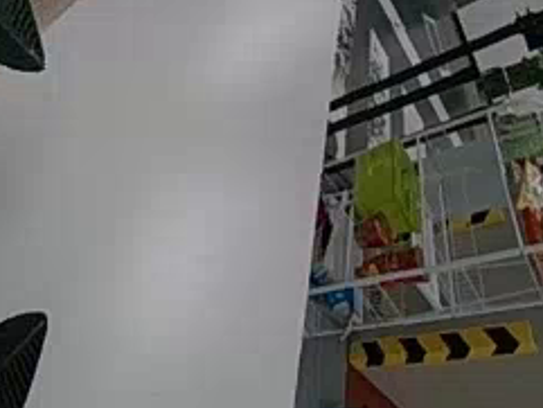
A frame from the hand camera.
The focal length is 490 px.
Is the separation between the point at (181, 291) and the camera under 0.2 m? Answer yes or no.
No
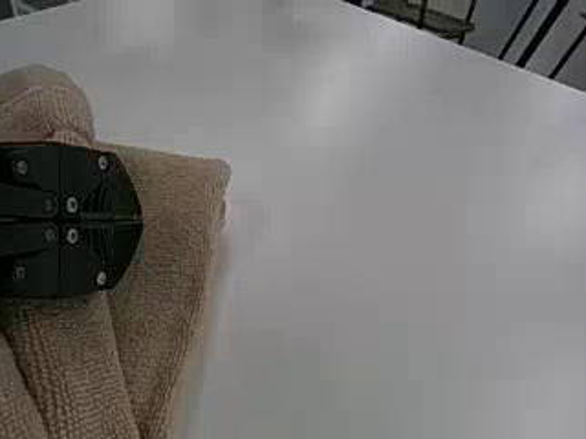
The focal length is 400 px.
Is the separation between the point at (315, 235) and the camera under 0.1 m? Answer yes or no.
No
